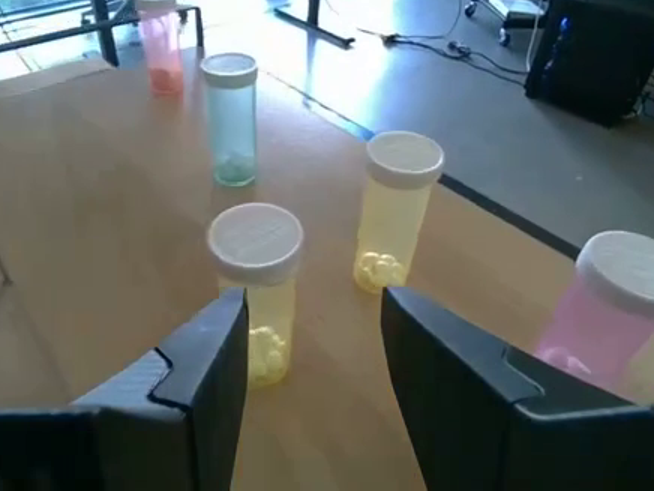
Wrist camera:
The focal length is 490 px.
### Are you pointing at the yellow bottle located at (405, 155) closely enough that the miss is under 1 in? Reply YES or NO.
NO

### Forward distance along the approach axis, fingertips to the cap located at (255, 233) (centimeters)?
3.2 cm

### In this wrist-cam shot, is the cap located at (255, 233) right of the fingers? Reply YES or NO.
NO

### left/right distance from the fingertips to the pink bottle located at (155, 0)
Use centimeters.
8.5 cm to the left

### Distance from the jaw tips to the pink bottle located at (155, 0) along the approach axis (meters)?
0.227 m

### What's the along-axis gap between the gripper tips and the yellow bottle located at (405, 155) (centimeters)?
6.7 cm

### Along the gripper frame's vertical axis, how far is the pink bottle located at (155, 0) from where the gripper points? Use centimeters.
7.7 cm up

